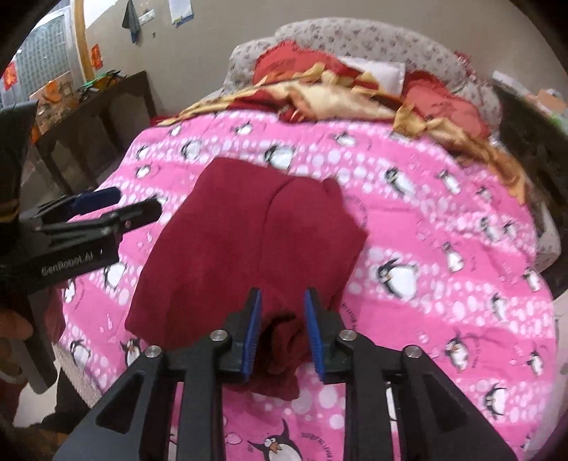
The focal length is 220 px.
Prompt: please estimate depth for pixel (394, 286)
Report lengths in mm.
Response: 218 millimetres

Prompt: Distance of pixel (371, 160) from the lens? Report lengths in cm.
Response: 28.8 centimetres

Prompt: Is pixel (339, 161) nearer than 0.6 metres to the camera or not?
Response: yes

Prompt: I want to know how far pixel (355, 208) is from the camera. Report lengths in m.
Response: 0.273 metres

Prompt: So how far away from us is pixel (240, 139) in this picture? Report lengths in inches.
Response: 14.2 inches

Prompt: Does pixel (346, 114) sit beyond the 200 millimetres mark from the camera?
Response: yes

